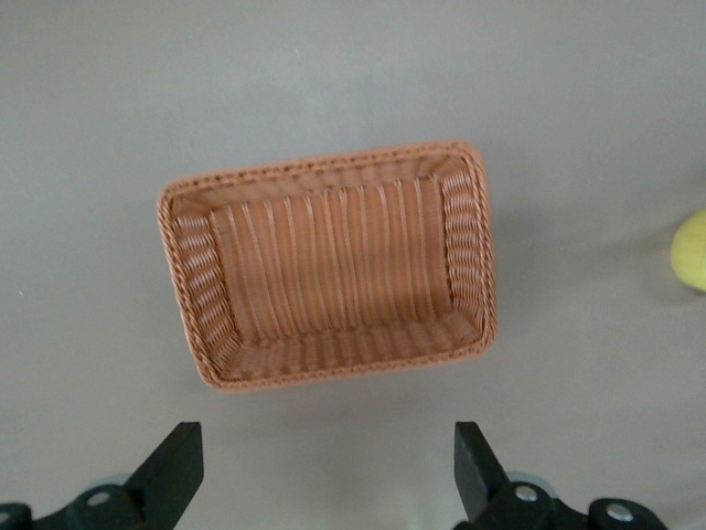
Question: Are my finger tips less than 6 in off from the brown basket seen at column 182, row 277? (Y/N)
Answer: N.

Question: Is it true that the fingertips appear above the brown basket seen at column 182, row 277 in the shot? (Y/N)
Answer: N.

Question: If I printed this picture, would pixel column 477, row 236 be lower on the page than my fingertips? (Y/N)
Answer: N.

